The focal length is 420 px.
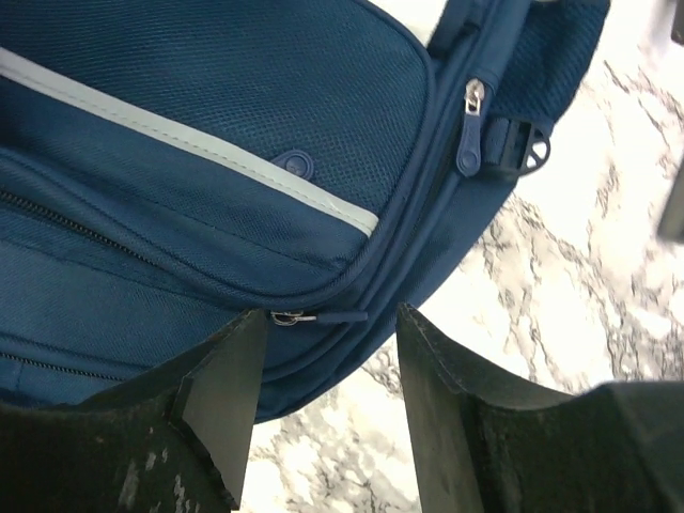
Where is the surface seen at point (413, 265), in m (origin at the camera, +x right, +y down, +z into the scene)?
(0.032, 0.003, 0.199)

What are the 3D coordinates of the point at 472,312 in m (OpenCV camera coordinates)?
(0.093, 0.039, 0.304)

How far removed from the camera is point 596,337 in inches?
12.96

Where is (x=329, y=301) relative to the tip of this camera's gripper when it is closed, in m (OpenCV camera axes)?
(-0.001, -0.002, 0.025)

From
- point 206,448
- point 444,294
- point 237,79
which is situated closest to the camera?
point 206,448

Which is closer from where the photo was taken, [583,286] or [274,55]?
[274,55]

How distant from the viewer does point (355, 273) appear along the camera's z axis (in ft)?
0.555

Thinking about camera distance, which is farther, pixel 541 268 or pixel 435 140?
pixel 541 268

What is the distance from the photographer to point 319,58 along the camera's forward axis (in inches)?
6.50

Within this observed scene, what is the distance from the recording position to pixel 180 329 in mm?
162

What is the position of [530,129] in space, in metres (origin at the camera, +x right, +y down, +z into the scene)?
(0.089, -0.062, 0.200)

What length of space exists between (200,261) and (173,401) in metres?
0.083

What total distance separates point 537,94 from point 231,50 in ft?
0.485

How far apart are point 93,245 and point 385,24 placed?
0.144 metres

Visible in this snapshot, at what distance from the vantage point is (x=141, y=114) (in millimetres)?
145

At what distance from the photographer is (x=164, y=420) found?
0.069 metres

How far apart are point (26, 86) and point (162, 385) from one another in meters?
0.122

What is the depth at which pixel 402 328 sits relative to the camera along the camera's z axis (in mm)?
131

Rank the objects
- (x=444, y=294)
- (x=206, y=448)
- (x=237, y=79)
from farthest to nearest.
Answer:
(x=444, y=294) > (x=237, y=79) > (x=206, y=448)

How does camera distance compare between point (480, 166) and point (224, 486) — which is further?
point (480, 166)

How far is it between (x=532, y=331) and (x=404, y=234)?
18.5 cm

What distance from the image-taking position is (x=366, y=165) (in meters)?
0.168

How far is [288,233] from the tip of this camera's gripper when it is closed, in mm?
36

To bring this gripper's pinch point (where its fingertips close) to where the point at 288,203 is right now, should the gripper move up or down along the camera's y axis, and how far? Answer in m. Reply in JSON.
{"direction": "up", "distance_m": 0.041}

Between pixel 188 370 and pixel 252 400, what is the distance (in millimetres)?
46

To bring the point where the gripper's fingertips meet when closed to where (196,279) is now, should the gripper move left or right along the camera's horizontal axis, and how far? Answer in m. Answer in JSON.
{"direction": "left", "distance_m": 0.048}

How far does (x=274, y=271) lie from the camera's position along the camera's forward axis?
16.1cm
